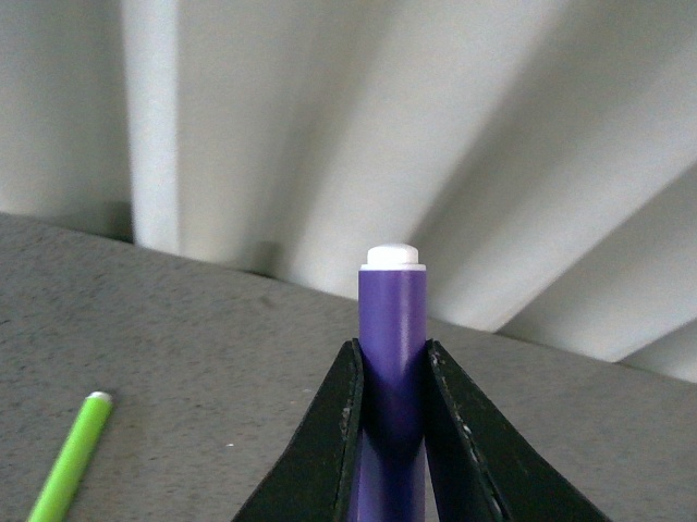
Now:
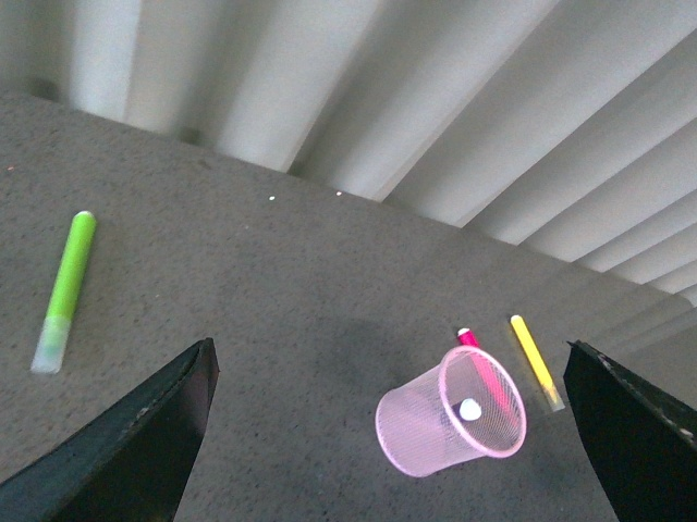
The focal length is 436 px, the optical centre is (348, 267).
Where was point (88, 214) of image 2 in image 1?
[102, 395]
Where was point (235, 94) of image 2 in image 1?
[305, 218]
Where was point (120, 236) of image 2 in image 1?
[140, 419]
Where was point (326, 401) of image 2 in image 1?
out of view
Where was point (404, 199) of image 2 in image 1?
[531, 321]
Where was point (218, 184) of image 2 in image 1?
[279, 328]
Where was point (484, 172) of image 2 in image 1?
[652, 299]
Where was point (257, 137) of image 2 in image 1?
[332, 267]
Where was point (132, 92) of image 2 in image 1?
[184, 227]
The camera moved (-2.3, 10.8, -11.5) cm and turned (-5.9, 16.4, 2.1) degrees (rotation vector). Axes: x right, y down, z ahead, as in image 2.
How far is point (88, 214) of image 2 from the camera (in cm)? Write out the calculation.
Match in image 1: (102, 395)
Lens distortion: small
Corrected for the turn = (102, 395) rotated by (5.9, -16.4, -2.1) degrees = (-83, 385)
Shift in x = -83 - 88 = -171 px
Pixels from centre = -83 - 348 = -431 px
Depth = (focal length · move right - pixels from centre · move ahead) / shift = (436 · (-2.3) - (-431) · (-11.5)) / (-171) = (-1002.8 - 4956.5) / (-171) = -5959.3 / (-171) = 34.8 cm
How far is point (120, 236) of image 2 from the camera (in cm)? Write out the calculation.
Match in image 1: (140, 419)
Lens distortion: small
Corrected for the turn = (140, 419) rotated by (5.9, -16.4, -2.1) degrees = (-25, 407)
Shift in y = 407 - 236 = 171 px
Pixels from centre = 407 - 267 = 140 px
Depth = (focal length · move down - pixels from centre · move ahead) / shift = (436 · 10.8 - 140 · (-11.5)) / 171 = (4708.8 - (-1610)) / 171 = 6318.8 / 171 = 37.0 cm
